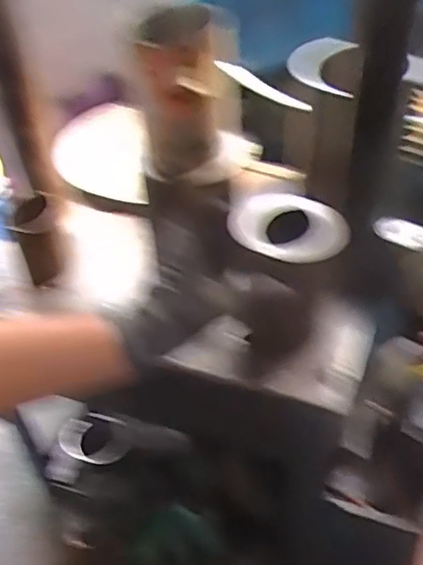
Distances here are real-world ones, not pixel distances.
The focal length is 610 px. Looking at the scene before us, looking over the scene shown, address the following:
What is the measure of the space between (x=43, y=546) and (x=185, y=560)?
25.2 cm

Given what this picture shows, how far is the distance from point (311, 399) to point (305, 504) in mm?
197

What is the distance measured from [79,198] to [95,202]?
0.026 metres

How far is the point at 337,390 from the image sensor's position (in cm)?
57.7

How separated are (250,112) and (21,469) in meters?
0.662

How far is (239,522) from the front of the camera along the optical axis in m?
0.829

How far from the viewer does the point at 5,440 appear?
1034mm

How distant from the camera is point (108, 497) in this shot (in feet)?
2.990

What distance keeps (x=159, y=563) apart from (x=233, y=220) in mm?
541

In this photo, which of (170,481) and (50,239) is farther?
(170,481)

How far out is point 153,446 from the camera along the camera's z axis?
91.9cm

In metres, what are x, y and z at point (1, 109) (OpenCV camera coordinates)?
(-0.333, -0.274, 0.980)

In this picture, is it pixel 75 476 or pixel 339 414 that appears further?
pixel 75 476

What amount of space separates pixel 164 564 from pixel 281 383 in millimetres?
407

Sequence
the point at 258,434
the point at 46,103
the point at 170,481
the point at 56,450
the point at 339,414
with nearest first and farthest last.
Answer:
1. the point at 339,414
2. the point at 258,434
3. the point at 170,481
4. the point at 56,450
5. the point at 46,103

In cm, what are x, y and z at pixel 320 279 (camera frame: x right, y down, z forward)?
(10.5, -0.2, 59.6)

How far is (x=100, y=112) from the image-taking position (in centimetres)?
104.1

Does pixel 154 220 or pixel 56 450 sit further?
pixel 56 450

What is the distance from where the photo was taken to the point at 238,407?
63.3 centimetres

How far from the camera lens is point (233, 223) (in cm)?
55.3

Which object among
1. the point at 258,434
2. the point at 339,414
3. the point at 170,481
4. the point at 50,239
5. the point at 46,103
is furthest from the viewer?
the point at 46,103

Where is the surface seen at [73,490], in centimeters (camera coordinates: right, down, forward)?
(-21.8, 32.9, 94.5)

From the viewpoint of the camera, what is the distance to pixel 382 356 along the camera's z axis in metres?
0.712
